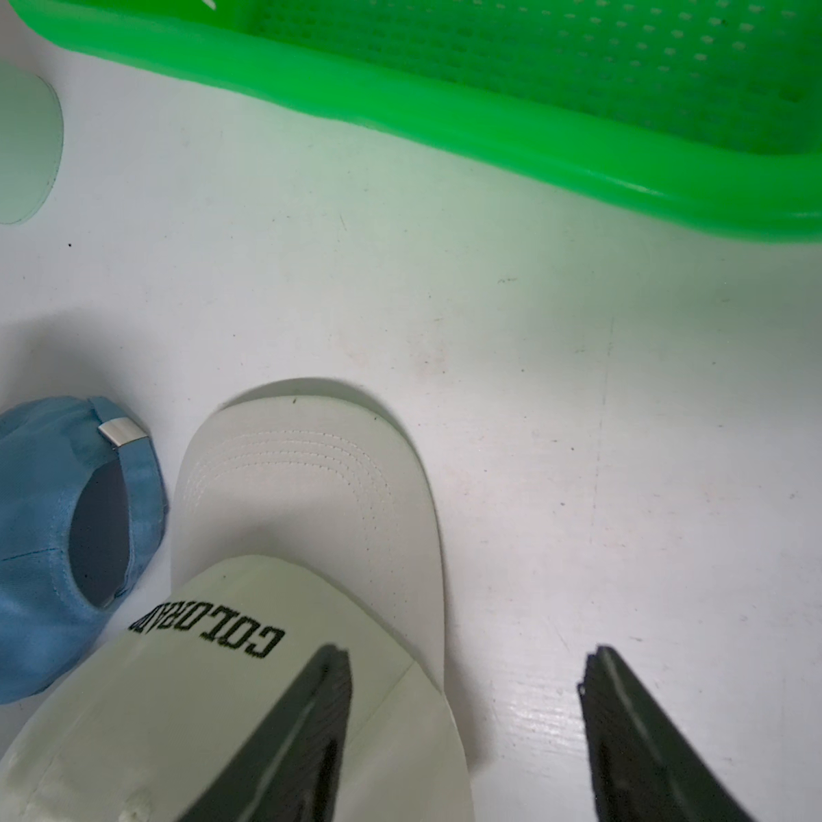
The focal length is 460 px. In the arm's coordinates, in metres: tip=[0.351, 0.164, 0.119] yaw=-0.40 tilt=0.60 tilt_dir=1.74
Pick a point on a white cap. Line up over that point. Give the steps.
White cap: at (304, 509)
Spot straight below the gripper: (549, 541)
Offset right in the image ≈ -0.131 m
Offset up in the image ≈ 0.004 m
Image right, in the arm's axes = (cos(yaw), sin(yaw)) = (cos(-0.40), sin(-0.40)) = (0.921, -0.389)
Image up, in the arm's axes = (-sin(yaw), cos(yaw)) = (0.389, 0.921)
Move = offset right × image right + offset up × image up = -0.131 × (0.921, -0.389) + 0.004 × (0.389, 0.921) = (-0.119, 0.055) m
Goal = tip + move = (0.351, 0.164) + (-0.119, 0.055) = (0.232, 0.219) m
Length of the move = √((-0.119)² + 0.055²) = 0.131 m
Lined up before moving (within 0.02 m)? 0.131 ≥ 0.02, so no
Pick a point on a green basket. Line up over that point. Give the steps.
Green basket: at (761, 118)
Spot straight below the gripper: (549, 541)
Offset right in the image ≈ 0.080 m
Offset up in the image ≈ 0.159 m
Image right, in the arm's axes = (cos(yaw), sin(yaw)) = (cos(-0.40), sin(-0.40)) = (0.921, -0.389)
Image up, in the arm's axes = (-sin(yaw), cos(yaw)) = (0.389, 0.921)
Move = offset right × image right + offset up × image up = 0.080 × (0.921, -0.389) + 0.159 × (0.389, 0.921) = (0.136, 0.115) m
Goal = tip + move = (0.351, 0.164) + (0.136, 0.115) = (0.487, 0.279) m
Length of the move = √(0.136² + 0.115²) = 0.178 m
Lined up before moving (within 0.02 m)? 0.178 ≥ 0.02, so no
